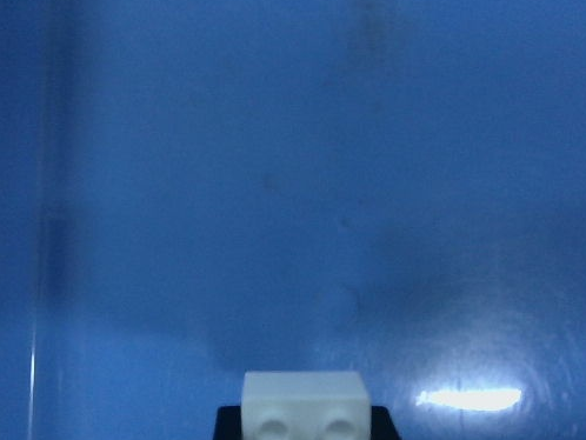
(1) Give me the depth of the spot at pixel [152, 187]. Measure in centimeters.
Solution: 19.1
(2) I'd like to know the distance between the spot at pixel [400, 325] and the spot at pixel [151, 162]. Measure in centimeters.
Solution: 10.5
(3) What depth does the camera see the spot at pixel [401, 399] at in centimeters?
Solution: 19.6
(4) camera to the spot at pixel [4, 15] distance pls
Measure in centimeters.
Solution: 17.4
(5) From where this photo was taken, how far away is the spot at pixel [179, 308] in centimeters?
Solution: 19.3
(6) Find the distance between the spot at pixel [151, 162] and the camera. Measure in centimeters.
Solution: 19.1
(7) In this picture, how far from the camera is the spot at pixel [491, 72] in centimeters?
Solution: 19.2
